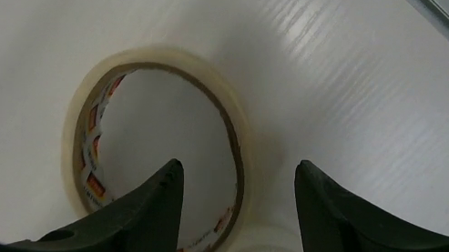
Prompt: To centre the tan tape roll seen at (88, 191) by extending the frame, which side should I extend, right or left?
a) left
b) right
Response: a

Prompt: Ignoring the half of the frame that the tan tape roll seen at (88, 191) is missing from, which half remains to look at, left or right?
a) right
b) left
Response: b

